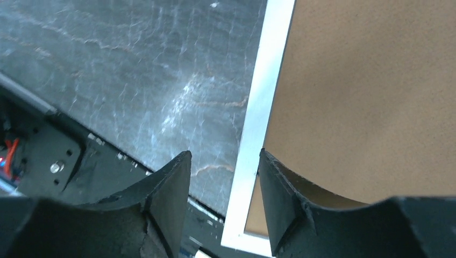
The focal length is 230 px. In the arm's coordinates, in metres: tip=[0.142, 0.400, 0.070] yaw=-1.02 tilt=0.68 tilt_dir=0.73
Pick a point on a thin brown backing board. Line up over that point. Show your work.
Thin brown backing board: pixel (361, 128)
Going straight down, the gripper lands at: (235, 133)
Error right in the picture ≈ 0.106 m
Error up in the picture ≈ 0.009 m
Picture right, in the arm's axes = (cos(yaw), sin(yaw)) = (cos(-1.02), sin(-1.02)) = (0.523, -0.852)
Picture up, in the arm's axes = (-sin(yaw), cos(yaw)) = (0.852, 0.523)
Move = error right × picture right + error up × picture up = 0.106 × (0.523, -0.852) + 0.009 × (0.852, 0.523) = (0.063, -0.086) m
Goal = tip + move = (0.142, 0.400) + (0.063, -0.086) = (0.205, 0.314) m
Length of the move = √(0.063² + (-0.086)²) = 0.107 m
Lined up already (within 0.02 m)? 0.107 ≥ 0.02, so no
